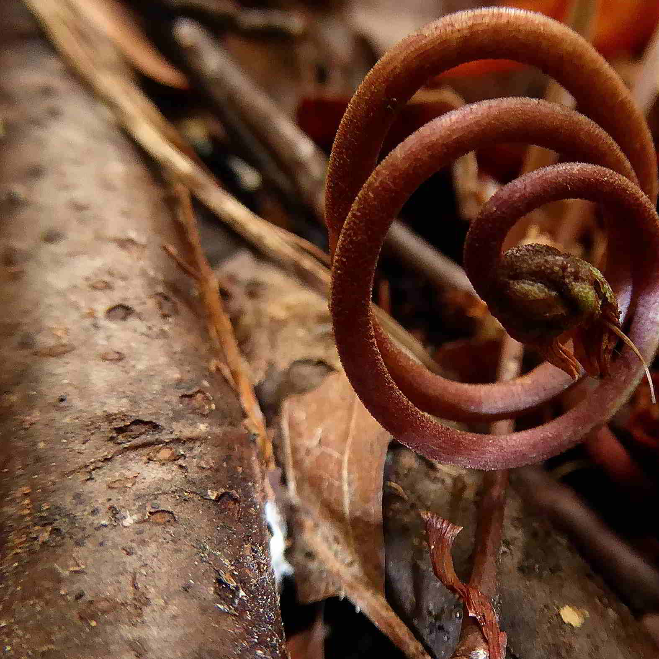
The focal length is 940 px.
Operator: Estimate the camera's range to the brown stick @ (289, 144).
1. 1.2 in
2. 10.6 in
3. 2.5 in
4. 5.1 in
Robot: 3
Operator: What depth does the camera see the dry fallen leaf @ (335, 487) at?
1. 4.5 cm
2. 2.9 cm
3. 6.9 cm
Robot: 1
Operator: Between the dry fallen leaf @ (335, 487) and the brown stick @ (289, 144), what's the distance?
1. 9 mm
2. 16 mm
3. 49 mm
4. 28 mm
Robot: 4
